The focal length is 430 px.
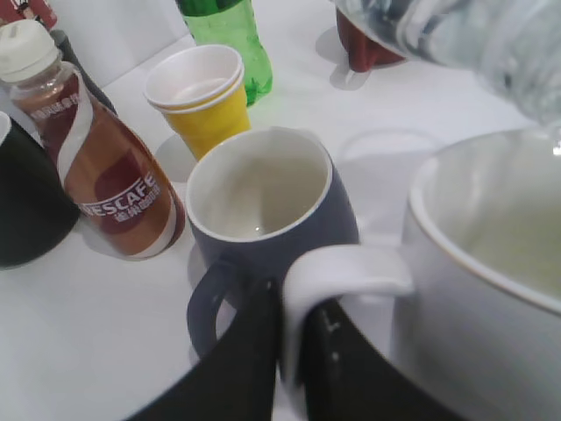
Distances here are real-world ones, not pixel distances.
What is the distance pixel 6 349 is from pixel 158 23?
0.384 metres

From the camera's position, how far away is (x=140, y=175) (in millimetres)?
268

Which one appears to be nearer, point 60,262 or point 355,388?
point 355,388

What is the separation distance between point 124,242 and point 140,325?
2.20 inches

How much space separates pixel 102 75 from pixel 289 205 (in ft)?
1.109

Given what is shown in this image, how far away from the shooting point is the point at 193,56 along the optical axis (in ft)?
1.088

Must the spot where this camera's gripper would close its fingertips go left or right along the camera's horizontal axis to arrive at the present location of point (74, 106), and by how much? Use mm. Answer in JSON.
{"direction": "left", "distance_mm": 113}

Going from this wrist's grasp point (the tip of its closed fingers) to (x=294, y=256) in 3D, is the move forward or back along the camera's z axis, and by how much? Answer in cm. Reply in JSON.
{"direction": "forward", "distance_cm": 7.4}

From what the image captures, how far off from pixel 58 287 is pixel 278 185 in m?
0.177

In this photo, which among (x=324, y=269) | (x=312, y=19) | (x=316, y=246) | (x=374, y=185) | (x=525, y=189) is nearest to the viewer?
(x=324, y=269)

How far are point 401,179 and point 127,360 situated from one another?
0.212 m

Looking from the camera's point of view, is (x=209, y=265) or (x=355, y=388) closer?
(x=355, y=388)

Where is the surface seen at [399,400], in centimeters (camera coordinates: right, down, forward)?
(1.8, 3.1, 6.6)

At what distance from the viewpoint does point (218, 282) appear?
0.197 m

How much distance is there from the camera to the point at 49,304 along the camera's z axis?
0.977 feet

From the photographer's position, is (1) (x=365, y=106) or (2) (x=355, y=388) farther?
(1) (x=365, y=106)

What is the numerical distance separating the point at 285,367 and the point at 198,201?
0.439 ft

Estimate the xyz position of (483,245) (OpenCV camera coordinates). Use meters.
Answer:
(0.065, 0.016, 0.140)

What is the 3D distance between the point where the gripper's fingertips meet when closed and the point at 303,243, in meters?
0.074

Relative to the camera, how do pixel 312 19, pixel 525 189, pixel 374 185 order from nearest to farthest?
pixel 525 189
pixel 374 185
pixel 312 19

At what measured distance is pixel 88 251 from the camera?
324 mm

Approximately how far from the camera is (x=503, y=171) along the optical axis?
0.135 m

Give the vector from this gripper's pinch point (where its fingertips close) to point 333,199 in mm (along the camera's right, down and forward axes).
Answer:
(23, -30, 83)

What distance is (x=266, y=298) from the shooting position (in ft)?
0.339

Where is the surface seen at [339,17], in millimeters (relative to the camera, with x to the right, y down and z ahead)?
(53, -160, 392)

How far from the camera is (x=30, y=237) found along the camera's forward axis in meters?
0.319

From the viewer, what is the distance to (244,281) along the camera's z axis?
202 millimetres
